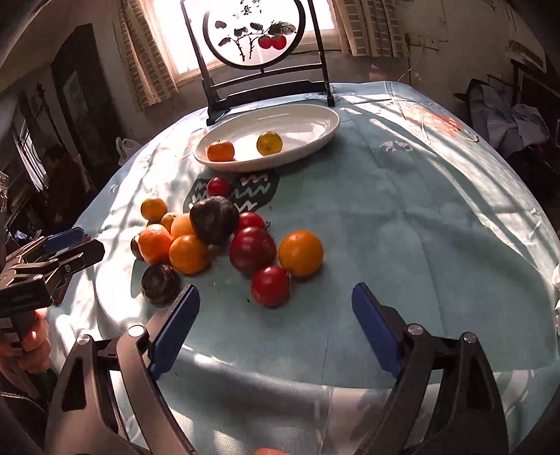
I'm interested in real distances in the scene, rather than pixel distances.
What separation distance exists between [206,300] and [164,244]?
0.07 meters

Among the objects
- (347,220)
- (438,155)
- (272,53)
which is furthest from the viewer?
(272,53)

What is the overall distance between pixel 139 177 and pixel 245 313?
0.43 meters

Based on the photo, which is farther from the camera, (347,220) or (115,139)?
(115,139)

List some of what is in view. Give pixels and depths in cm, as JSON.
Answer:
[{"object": "small red fruit", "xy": [270, 285], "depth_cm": 15.2}]

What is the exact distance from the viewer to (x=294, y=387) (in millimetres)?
93

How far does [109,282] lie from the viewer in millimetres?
218

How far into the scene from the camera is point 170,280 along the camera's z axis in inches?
7.14

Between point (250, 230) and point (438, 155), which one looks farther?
point (438, 155)

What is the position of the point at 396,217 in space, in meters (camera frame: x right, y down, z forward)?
(0.117, -0.011, 0.190)

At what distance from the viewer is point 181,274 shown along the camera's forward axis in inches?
7.98

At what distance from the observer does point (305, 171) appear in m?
0.28

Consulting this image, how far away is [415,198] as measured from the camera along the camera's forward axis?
19.5cm

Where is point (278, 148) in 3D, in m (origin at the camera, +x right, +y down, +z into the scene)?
(0.001, -0.111, 0.284)

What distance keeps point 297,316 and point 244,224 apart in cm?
9.7

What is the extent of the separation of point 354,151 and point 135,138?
1.77m

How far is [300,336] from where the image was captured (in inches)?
5.46

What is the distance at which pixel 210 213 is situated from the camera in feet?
0.62
